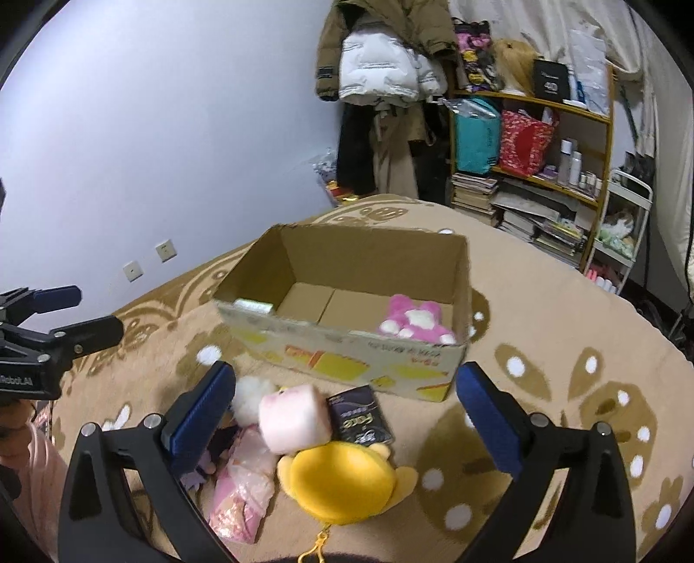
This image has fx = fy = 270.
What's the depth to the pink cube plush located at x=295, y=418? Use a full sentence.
Measured from the camera, the pink cube plush located at x=295, y=418 is 0.191 meters away.
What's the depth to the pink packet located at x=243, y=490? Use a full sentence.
Measured from the camera, the pink packet located at x=243, y=490 is 0.177 meters away.
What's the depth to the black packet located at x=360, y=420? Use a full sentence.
Measured from the camera, the black packet located at x=360, y=420 is 0.227 meters away.
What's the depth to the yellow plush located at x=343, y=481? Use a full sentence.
Measured from the camera, the yellow plush located at x=343, y=481 is 0.170 meters away.
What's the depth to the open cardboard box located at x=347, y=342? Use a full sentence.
Measured from the camera, the open cardboard box located at x=347, y=342 is 0.212 meters away.
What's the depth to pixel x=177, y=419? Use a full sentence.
Measured from the camera, pixel x=177, y=419 is 0.064 meters away.
